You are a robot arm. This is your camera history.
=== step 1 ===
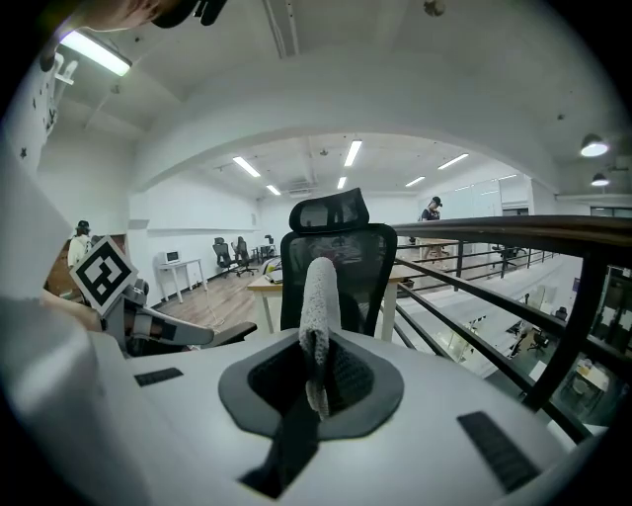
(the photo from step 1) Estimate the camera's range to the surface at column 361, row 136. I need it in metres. Approx. 2.83 meters
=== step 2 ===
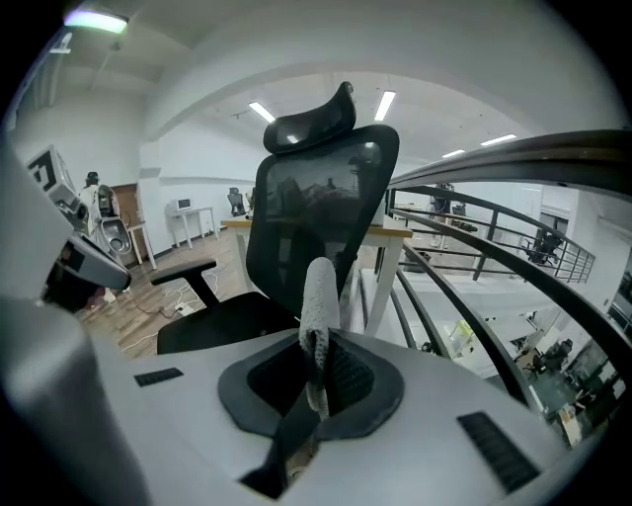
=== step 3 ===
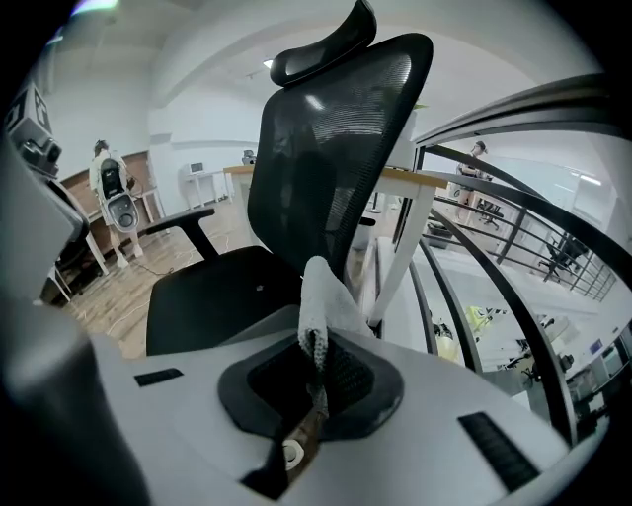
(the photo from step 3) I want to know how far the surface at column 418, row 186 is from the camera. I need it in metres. Approx. 0.35 meters
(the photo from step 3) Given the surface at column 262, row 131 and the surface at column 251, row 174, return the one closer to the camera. The surface at column 262, row 131
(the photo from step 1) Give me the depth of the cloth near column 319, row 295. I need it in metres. Approx. 0.11 meters
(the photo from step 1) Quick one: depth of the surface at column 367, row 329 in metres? Approx. 0.47 meters
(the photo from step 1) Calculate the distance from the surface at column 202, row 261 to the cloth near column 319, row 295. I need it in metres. Approx. 4.42 meters
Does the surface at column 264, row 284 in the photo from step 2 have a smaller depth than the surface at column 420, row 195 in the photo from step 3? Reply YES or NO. NO
